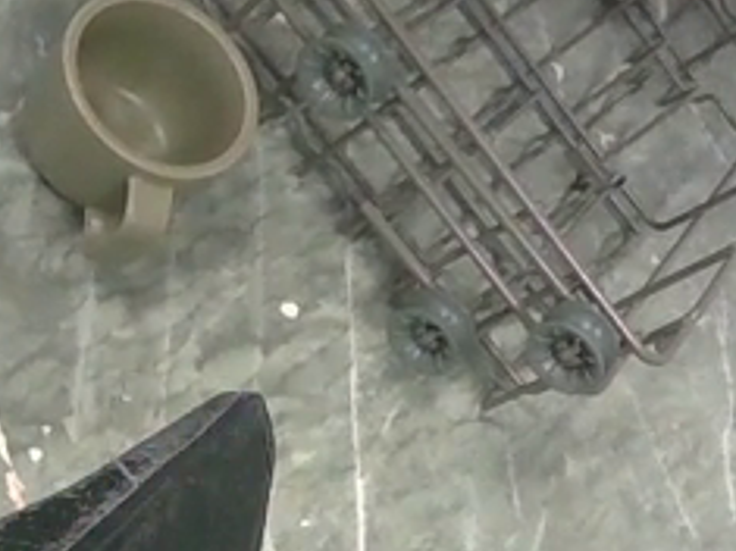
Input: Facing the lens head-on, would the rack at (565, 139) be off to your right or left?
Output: left
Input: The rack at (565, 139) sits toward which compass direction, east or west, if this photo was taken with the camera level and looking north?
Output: east
